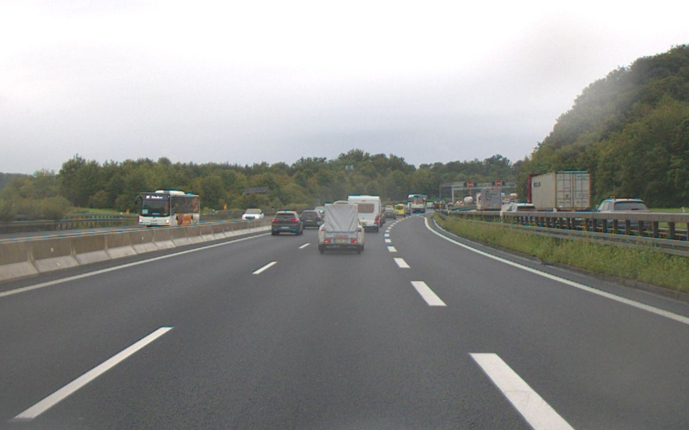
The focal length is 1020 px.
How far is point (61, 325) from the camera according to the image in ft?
45.6

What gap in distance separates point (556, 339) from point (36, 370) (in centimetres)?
628

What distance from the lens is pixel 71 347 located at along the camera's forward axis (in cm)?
1167

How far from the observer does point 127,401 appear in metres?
8.43

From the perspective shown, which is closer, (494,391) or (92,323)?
(494,391)

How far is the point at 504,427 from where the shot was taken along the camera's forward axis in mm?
7394

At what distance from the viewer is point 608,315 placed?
15.5 m

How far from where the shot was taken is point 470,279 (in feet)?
78.5

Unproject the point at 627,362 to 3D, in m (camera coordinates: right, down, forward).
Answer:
(2.96, 1.47, 10.65)

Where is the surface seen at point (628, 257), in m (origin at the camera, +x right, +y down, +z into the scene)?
(6.64, 0.94, 23.84)

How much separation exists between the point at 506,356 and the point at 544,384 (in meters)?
1.71

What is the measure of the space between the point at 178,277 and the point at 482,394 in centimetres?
1635

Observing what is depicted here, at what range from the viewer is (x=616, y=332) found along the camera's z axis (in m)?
13.5

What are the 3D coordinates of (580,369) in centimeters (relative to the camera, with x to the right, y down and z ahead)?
(235, 146, 1016)

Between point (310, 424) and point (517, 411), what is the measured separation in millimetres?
1690

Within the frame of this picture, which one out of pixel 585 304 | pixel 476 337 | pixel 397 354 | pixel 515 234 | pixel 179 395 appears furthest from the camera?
pixel 515 234

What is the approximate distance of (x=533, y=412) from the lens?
26.1 feet

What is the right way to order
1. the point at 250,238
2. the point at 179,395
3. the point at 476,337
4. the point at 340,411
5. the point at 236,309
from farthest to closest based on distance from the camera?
the point at 250,238
the point at 236,309
the point at 476,337
the point at 179,395
the point at 340,411

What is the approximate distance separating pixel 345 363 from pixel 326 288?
1028cm

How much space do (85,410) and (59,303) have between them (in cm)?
997

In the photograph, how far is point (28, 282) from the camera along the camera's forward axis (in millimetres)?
22192

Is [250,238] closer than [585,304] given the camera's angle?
No
